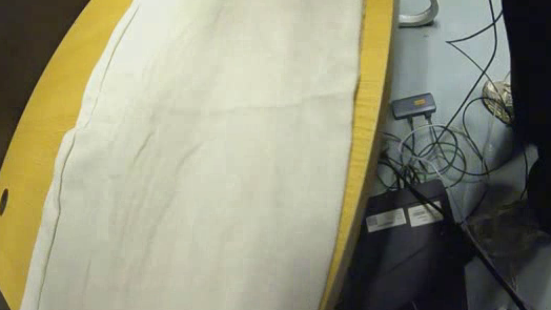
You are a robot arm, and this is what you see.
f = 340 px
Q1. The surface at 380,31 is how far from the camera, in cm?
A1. 19.7

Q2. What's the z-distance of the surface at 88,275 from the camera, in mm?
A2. 246

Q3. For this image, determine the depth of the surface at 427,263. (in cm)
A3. 44.8

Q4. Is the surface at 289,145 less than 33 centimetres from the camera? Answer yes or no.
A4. Yes.

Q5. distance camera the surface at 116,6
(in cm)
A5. 49.4

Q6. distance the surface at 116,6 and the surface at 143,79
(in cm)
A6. 32.0

